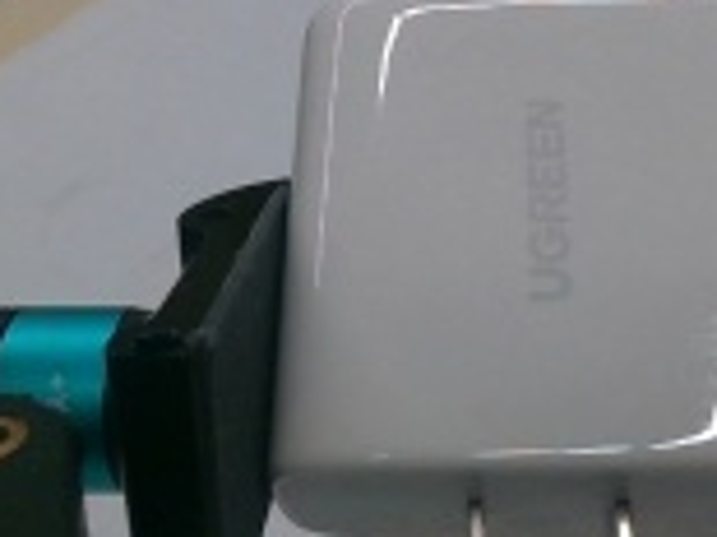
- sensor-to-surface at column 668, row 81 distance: 9 centimeters
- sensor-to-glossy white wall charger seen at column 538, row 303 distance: 8 centimeters
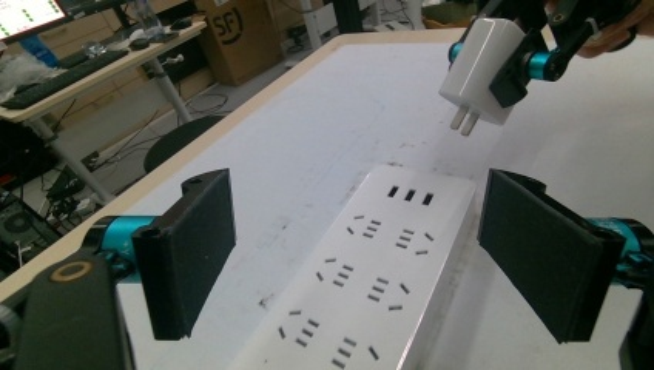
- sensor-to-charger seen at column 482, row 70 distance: 19 centimeters
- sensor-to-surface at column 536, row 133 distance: 32 centimeters
